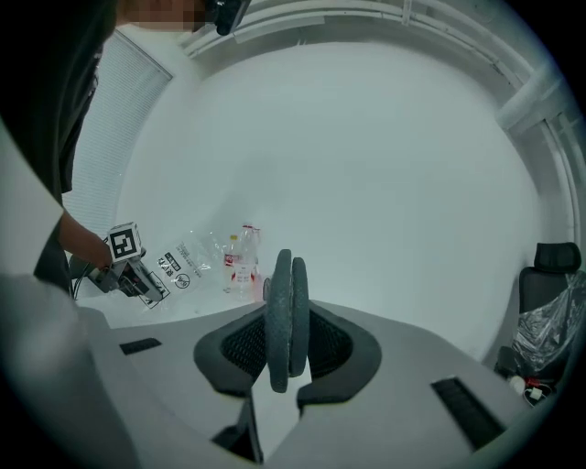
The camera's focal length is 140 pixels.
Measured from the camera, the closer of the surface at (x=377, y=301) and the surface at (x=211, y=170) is the surface at (x=377, y=301).
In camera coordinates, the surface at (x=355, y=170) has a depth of 47.9 cm.
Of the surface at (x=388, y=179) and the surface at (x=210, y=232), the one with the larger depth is the surface at (x=210, y=232).
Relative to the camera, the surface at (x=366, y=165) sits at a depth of 46.9 cm.
